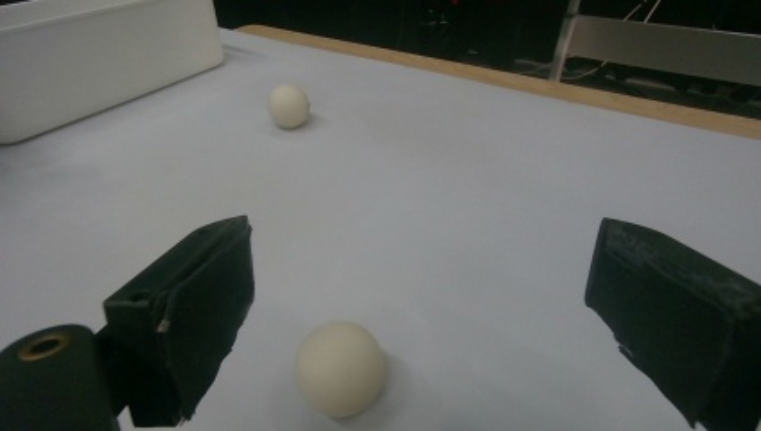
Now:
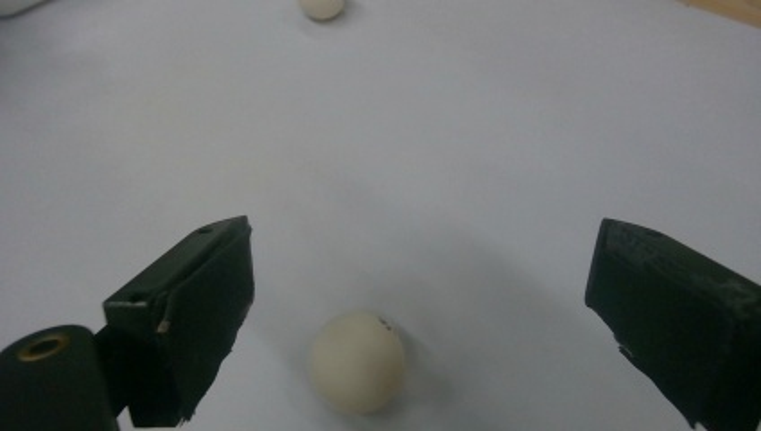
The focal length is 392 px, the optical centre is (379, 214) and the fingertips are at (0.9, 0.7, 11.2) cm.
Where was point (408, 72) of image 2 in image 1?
[366, 158]
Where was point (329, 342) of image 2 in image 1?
[316, 347]
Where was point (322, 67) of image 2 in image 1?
[293, 159]
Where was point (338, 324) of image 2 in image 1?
[324, 332]
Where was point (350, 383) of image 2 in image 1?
[338, 380]
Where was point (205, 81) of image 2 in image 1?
[191, 176]
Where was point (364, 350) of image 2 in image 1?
[349, 350]
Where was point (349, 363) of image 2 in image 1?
[336, 362]
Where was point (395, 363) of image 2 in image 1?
[377, 367]
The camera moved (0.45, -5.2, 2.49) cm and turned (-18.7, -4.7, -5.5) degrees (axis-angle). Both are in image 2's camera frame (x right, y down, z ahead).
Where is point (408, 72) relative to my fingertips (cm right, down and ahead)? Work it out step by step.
In image 1: (366, 158)
Lens distortion: small
With the camera's turn undone = (366, 158) rotated by (18.7, 4.7, 5.5) degrees = (411, 16)
Shift in y = 16 − 72 = -56 px
Pixels from centre = 16 − 214 = -198 px
Depth = (focal length × move down − pixels from centre × move ahead) / shift = (392 × (-5.2) − (-198) × 2.49) / (-56) = (-2038.4 − (-493.02)) / (-56) = -1545.38 / (-56) = 27.6 cm
Right of the camera = (x − centre x) × depth / focal length = (408 − 379) × 27.6 / 392 = 2.0 cm
Down from the camera = (y − centre y) × depth / focal length = (72 − 214) × 27.6 / 392 = -10.0 cm
From the fingertips = (right, down, depth) − fingertips = (2.0, -10.0, 27.6) − (0.9, 0.7, 11.2) = (1.1, -10.7, 16.4) cm
Between the fingers? no
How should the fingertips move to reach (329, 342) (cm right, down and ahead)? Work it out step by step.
In image 1: (316, 347)
Lens distortion: small
With the camera's turn undone = (316, 347) rotated by (18.7, 4.7, 5.5) degrees = (345, 209)
Shift in y = 209 − 342 = -133 px
Pixels from centre = 209 − 214 = -5 px
Depth = (focal length × move down − pixels from centre × move ahead) / shift = (392 × (-5.2) − (-5) × 2.49) / (-133) = (-2038.4 − (-12.45)) / (-133) = -2025.95 / (-133) = 15.2 cm
Right of the camera = (x − centre x) × depth / focal length = (329 − 379) × 15.2 / 392 = -1.9 cm
Down from the camera = (y − centre y) × depth / focal length = (342 − 214) × 15.2 / 392 = 5.0 cm
From the fingertips = (right, down, depth) − fingertips = (-1.9, 5.0, 15.2) − (0.9, 0.7, 11.2) = (-2.8, 4.3, 4.0) cm
Between the fingers? no
